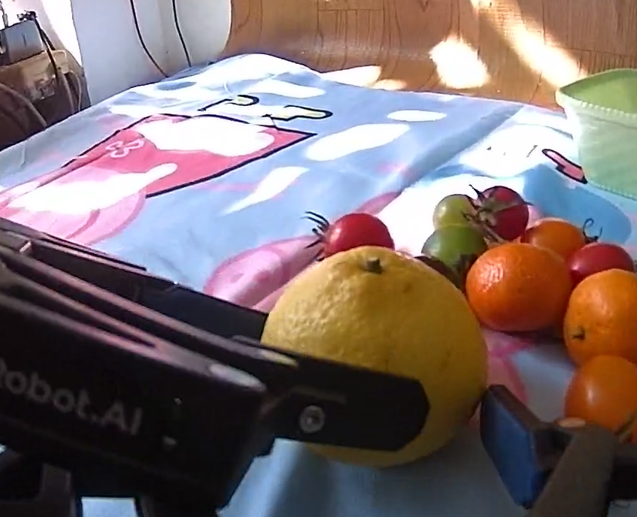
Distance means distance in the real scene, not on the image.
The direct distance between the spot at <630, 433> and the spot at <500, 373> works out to six centimetres.
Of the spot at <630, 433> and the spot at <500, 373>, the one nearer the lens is the spot at <630, 433>.
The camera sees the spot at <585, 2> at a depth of forty-one centimetres.
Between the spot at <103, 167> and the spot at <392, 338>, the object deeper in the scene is the spot at <103, 167>.
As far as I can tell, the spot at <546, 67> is forty-seven centimetres from the camera.
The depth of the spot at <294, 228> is twenty-nine centimetres.
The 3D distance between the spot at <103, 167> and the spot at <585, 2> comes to forty-three centimetres.
